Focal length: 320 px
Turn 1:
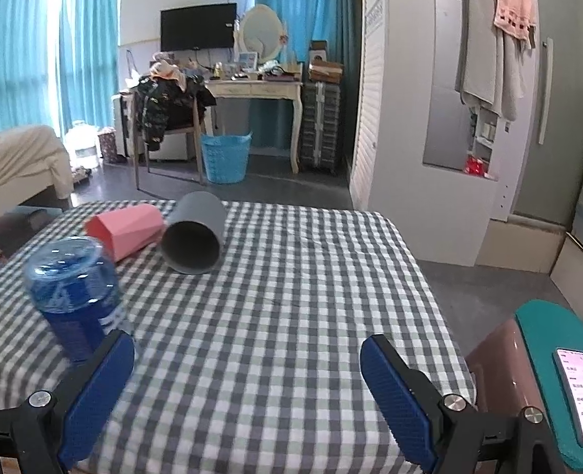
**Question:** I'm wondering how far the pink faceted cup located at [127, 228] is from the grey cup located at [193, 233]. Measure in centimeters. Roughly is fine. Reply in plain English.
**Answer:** Somewhere around 9 cm.

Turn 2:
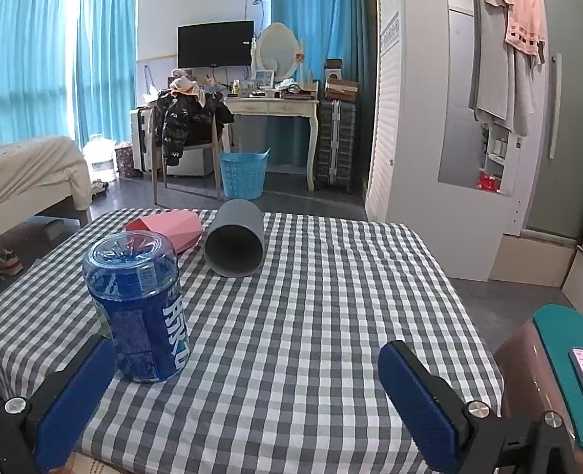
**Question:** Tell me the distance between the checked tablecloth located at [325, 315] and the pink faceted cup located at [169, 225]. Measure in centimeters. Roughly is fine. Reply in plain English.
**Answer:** Close to 22 cm.

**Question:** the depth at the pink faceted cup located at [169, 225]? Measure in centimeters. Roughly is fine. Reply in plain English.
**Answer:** I'd say 38 cm.

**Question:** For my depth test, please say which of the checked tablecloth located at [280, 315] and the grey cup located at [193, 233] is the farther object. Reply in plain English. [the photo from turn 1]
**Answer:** The grey cup.

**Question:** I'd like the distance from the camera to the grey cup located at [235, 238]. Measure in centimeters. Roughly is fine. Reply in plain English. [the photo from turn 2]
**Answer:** Close to 43 cm.

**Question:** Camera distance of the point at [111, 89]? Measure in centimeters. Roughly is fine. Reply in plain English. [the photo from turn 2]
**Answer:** The depth is 283 cm.

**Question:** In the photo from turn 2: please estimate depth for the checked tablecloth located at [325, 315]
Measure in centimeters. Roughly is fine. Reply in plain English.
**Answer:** The camera is 32 cm from the checked tablecloth located at [325, 315].

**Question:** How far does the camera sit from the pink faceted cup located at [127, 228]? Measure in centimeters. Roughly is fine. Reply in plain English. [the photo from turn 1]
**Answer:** About 34 cm.

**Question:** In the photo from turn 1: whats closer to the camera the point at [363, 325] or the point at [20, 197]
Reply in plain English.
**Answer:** The point at [363, 325] is nearer the lens.

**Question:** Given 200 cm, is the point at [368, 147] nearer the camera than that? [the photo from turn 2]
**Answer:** No

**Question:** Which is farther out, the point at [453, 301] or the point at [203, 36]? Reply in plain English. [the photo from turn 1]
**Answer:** The point at [203, 36] is more distant.

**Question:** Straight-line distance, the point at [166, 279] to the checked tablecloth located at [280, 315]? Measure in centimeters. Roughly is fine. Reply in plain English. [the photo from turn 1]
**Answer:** My estimate is 14 cm.

